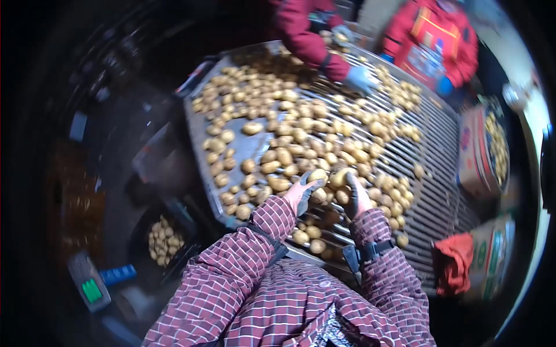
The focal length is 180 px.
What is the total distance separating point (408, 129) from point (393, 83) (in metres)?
0.264

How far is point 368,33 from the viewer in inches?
39.42

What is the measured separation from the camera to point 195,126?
1.936 ft

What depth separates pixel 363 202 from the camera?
382 mm

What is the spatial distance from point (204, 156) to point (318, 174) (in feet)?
1.250

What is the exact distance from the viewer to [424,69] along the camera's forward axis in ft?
2.405

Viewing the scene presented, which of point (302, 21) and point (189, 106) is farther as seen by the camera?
point (189, 106)

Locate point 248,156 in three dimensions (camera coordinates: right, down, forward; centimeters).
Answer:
(-11.8, -4.7, 59.5)

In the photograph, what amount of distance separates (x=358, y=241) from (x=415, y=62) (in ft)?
3.733

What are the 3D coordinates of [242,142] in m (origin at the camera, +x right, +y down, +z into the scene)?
(-0.142, -0.097, 0.601)

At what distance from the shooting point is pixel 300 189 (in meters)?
0.422

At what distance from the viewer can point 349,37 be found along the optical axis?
63.5 cm

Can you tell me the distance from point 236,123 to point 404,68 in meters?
1.093

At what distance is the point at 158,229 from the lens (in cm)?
69.8

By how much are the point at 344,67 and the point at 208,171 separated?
0.583 metres

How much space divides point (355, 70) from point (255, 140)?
0.445 meters

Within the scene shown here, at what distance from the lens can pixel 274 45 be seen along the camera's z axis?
2.338 feet

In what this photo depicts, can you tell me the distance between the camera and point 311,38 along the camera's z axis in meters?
0.455

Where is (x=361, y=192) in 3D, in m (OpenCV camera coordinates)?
(0.183, 0.053, 0.390)
